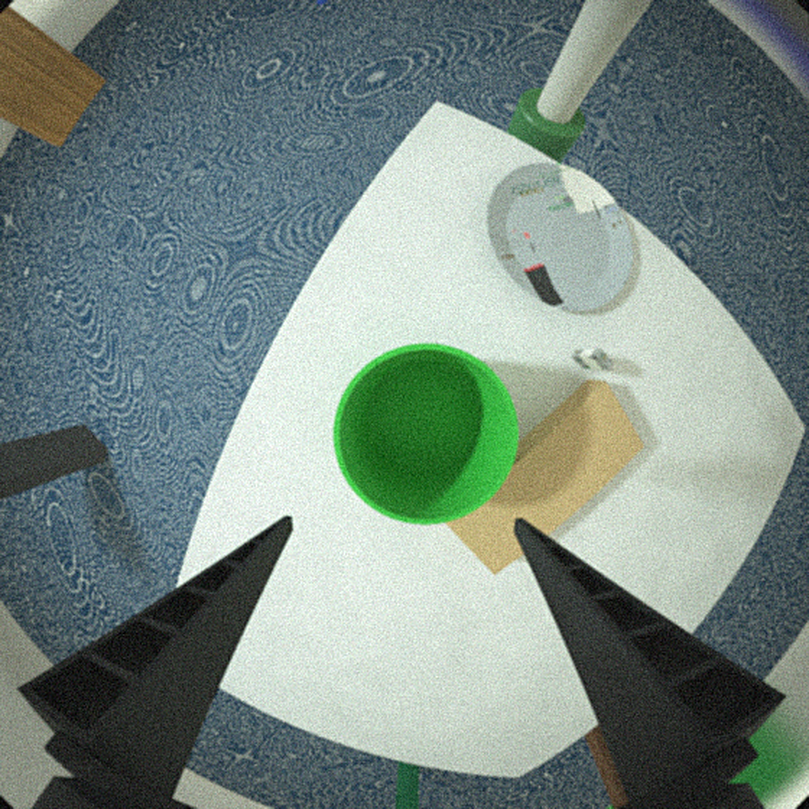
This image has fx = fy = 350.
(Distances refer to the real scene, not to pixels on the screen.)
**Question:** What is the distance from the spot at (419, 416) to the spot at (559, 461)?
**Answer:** approx. 15 cm

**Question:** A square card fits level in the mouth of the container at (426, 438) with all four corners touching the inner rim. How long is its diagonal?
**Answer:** approx. 13 cm

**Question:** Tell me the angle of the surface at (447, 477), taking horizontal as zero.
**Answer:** approx. 86 deg

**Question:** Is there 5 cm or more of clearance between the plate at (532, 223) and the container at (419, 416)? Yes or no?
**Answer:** yes

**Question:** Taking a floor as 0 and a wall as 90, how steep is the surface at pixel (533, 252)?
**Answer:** approx. 0 deg

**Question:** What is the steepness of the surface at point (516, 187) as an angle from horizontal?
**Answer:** approx. 29 deg

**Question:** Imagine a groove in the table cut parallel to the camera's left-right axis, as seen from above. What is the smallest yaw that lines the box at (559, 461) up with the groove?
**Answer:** approx. 40 deg

